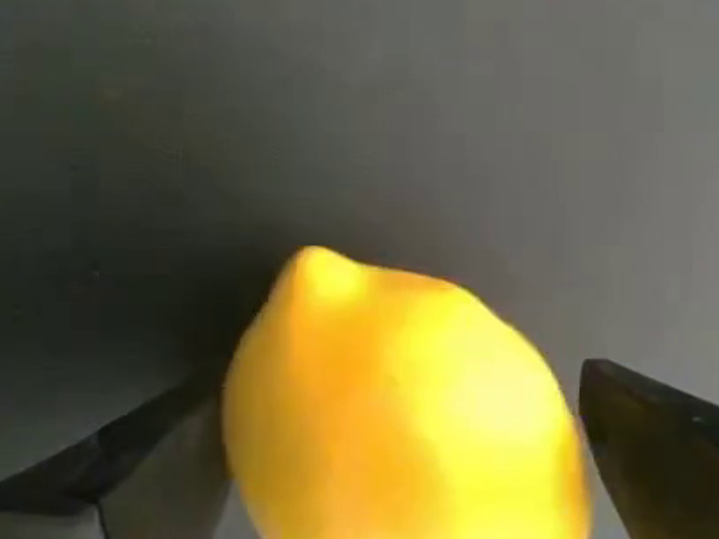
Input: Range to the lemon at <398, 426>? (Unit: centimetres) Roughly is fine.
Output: Estimated at 8cm.
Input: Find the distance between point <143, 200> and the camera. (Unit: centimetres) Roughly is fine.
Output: About 10cm from the camera.
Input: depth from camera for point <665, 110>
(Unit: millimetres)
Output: Around 123mm.
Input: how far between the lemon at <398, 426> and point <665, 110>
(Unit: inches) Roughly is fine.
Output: I get 4in.
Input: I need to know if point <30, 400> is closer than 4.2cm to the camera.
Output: no
